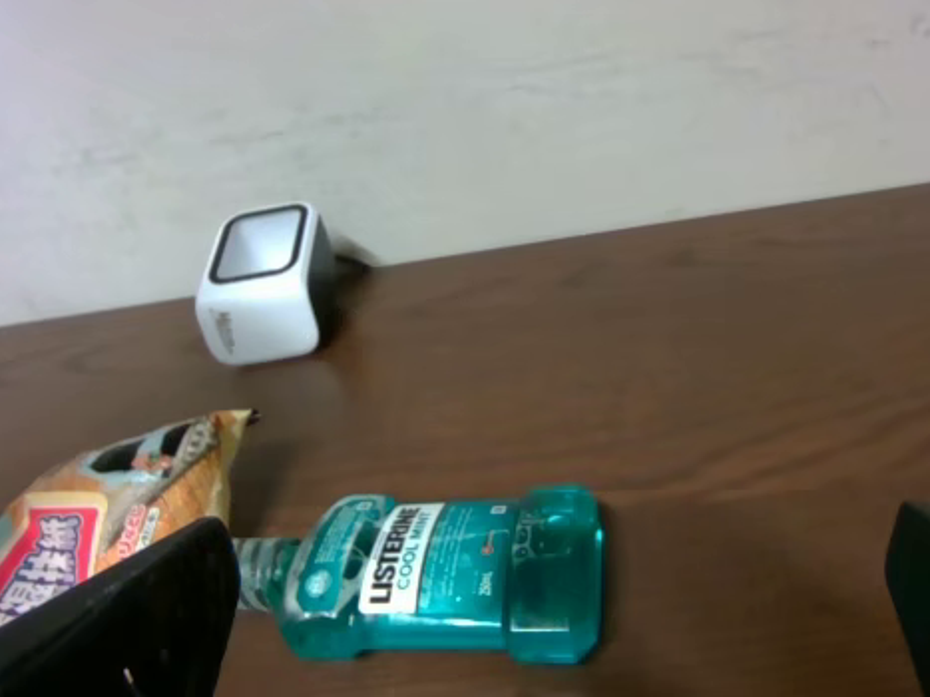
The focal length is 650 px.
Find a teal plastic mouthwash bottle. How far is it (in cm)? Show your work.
Position in the image: (470, 574)
Edge pixels: (419, 504), (419, 648)
Apparent size = 648 − 504 = 144 px
Actual size ≈ 5.9 cm
Depth = focal length × actual size ÷ apparent size = 650 × 5.9 ÷ 144 = 26.6 cm
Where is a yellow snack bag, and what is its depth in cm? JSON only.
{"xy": [144, 484], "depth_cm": 29.9}
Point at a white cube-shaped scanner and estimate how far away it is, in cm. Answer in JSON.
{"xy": [267, 287], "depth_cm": 46.9}
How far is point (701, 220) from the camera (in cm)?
58.5
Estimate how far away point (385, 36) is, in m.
0.52
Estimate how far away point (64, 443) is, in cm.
44.8
